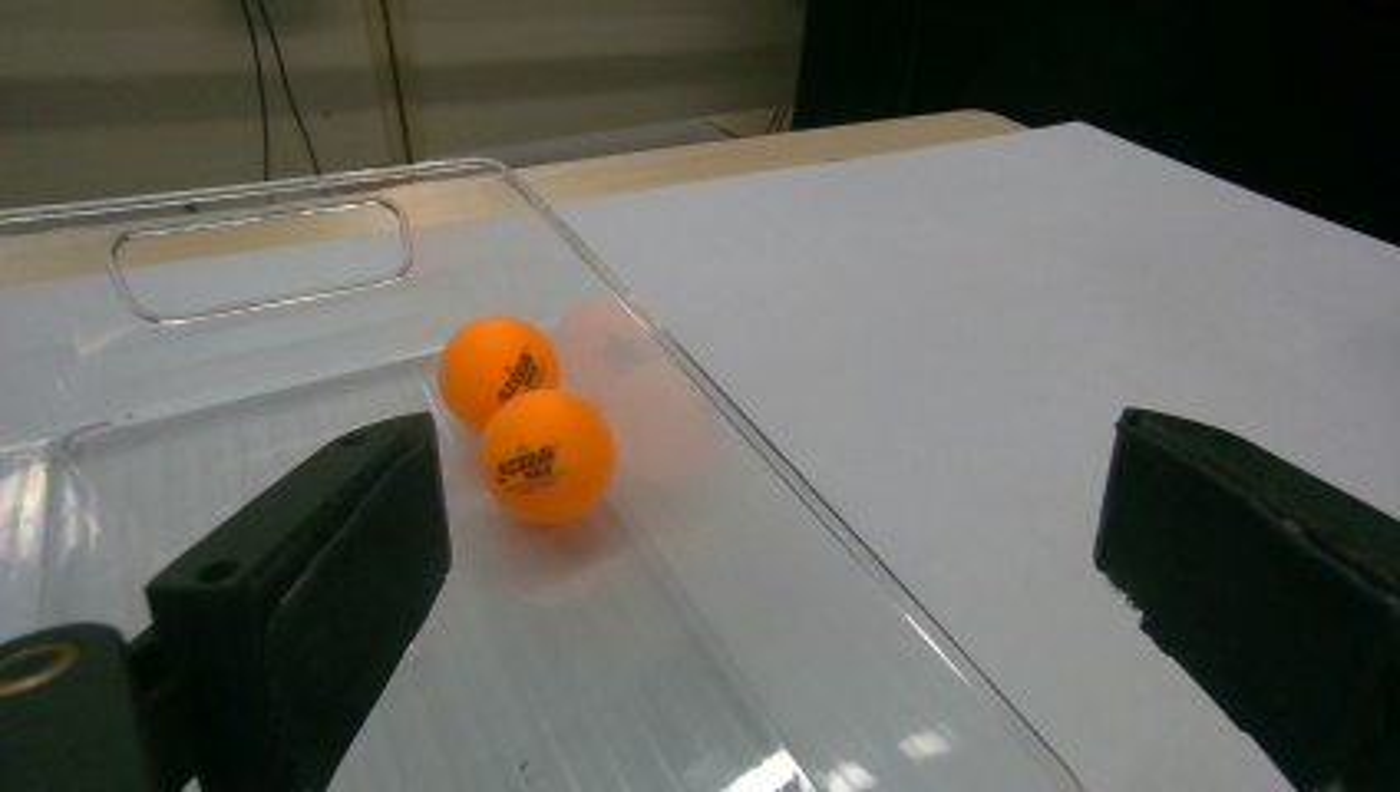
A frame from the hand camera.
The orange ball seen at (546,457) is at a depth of twenty centimetres.
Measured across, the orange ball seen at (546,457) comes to four centimetres.
